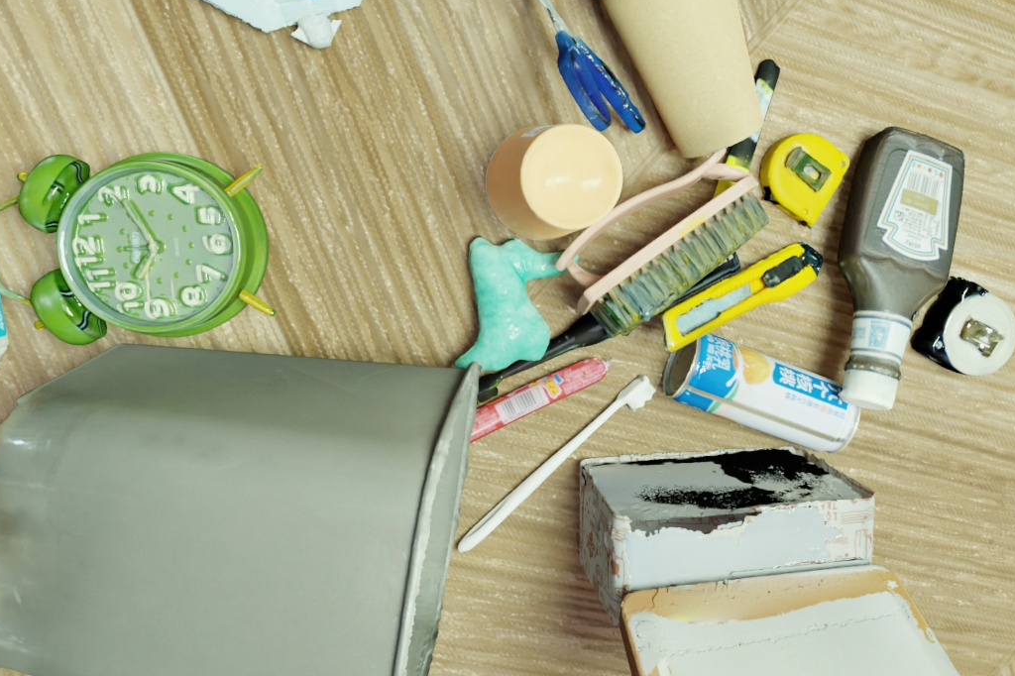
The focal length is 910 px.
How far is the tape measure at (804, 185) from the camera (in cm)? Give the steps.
Edge pixels: (825, 138), (779, 207)
True size parallel to the image plane ≈ 5.9 cm
Size in pixels = √((825 - 779)² + (207 - 138)²) = 83 px
Distance from the camera = focal length × true size / size in pixels = 910 × 5.9 / 83 = 64.7 cm
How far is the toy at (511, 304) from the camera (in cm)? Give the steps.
Edge pixels: (512, 238), (496, 371)
True size parallel to the image plane ≈ 9.0 cm
Size in pixels = √((512 - 496)² + (371 - 238)²) = 134 px
Distance from the camera = focal length × true size / size in pixels = 910 × 9.0 / 134 = 61.1 cm
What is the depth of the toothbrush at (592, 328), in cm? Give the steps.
Edge pixels: (478, 387), (736, 255)
True size parallel to the image plane ≈ 20.2 cm
Size in pixels = √((736 - 478)² + (387 - 255)²) = 290 px
Distance from the camera = focal length × true size / size in pixels = 910 × 20.2 / 290 = 63.4 cm
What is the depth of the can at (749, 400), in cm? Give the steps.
Edge pixels: (668, 358), (857, 428)
True size parallel to the image plane ≈ 14.4 cm
Size in pixels = √((857 - 668)² + (428 - 358)²) = 202 px
Distance from the camera = focal length × true size / size in pixels = 910 × 14.4 / 202 = 64.9 cm
